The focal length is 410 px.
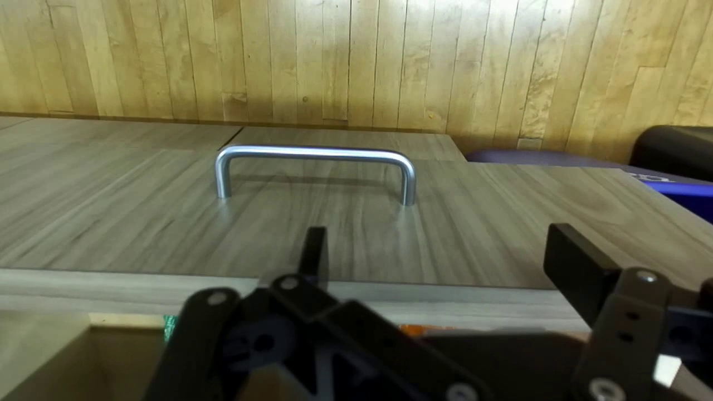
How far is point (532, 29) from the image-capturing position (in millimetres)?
840

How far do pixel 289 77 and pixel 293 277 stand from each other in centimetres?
82.6

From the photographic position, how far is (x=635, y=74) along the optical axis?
877 mm

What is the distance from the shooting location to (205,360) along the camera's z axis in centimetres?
8.8

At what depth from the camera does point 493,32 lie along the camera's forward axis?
0.844m

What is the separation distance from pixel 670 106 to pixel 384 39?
65.3 centimetres

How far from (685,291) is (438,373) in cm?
9.3

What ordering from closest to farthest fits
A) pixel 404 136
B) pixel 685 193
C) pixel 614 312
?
pixel 614 312, pixel 685 193, pixel 404 136

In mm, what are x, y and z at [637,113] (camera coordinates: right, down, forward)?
(623, -194, 915)

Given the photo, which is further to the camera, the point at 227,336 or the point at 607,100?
the point at 607,100

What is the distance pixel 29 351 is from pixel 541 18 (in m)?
0.937

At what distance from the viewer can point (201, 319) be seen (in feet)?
0.329

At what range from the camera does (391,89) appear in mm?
893

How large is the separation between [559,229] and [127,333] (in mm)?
303

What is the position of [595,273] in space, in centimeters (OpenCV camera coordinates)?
(7.4, 2.3, 12.8)

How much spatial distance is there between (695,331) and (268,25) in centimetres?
87.6

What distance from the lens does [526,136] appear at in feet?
3.078

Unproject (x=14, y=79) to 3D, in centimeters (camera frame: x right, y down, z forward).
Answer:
(-75.6, -26.5, 89.8)

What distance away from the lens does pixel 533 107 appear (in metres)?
0.909

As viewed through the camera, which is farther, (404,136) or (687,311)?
(404,136)

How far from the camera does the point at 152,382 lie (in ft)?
0.272

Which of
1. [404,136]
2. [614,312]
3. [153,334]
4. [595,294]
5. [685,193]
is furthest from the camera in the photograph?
[404,136]
